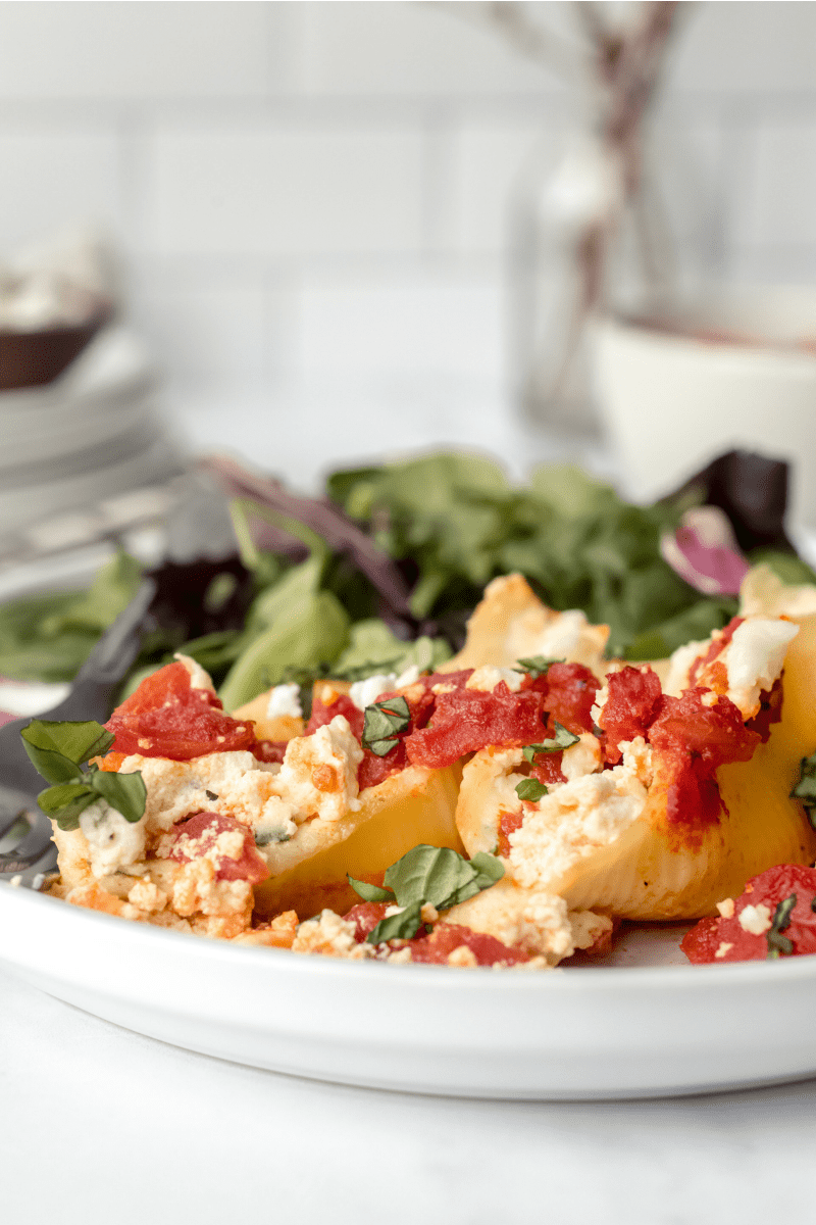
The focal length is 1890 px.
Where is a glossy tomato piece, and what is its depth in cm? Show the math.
Pixel: (176, 721)
Endpoints: (114, 712), (253, 730)
Size in pixels = √((253 − 114)² + (730 − 712)²) = 140 px
Actual size ≈ 2.9 cm
Distance = focal length × actual size / size in pixels = 1890 × 2.9 / 140 = 39.1 cm
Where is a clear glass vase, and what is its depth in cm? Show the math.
Pixel: (582, 270)
Endpoints: (546, 427), (609, 147)
Size in pixels = √((609 − 546)² + (427 − 147)²) = 287 px
Actual size ≈ 13.7 cm
Distance = focal length × actual size / size in pixels = 1890 × 13.7 / 287 = 90.2 cm
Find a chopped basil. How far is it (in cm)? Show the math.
Pixel: (428, 884)
Endpoints: (365, 900), (497, 859)
Size in pixels = √((497 − 365)² + (900 − 859)²) = 138 px
Actual size ≈ 2.7 cm
Distance = focal length × actual size / size in pixels = 1890 × 2.7 / 138 = 37.0 cm
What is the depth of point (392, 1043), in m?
0.316
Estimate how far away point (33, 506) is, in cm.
66.3
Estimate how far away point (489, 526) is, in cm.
53.2
